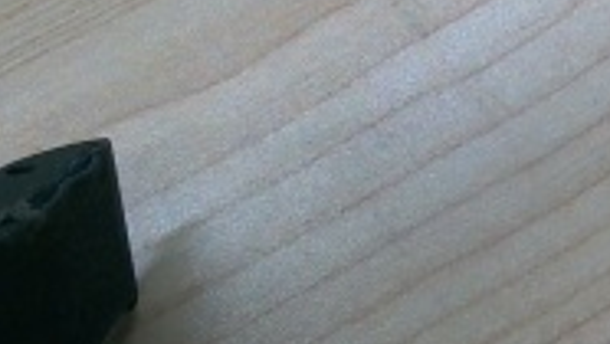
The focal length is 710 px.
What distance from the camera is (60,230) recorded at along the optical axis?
77 mm

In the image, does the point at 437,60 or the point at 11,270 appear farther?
the point at 437,60

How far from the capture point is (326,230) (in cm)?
10.0

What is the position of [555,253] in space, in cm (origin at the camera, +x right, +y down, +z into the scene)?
(3.4, 1.1, 9.3)

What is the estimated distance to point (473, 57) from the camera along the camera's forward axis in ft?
0.35

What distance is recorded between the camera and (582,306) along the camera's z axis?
90 mm

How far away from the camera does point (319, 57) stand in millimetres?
111

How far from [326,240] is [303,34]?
1.34 inches

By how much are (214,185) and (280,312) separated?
21 millimetres

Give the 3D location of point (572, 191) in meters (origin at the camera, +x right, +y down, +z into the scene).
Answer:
(0.038, 0.003, 0.096)

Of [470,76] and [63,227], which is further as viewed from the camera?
[470,76]

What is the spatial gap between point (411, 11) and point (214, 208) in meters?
0.04

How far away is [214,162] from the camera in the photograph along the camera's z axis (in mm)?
106

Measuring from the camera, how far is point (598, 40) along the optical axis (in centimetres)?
10.5

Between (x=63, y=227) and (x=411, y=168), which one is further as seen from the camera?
(x=411, y=168)

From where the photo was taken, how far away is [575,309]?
9.0 centimetres

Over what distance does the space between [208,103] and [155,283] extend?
28 millimetres

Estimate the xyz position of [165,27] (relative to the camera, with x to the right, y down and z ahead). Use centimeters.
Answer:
(-2.1, -2.2, 11.7)

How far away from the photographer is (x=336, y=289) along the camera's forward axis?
0.10 meters

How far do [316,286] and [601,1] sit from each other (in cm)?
6.3
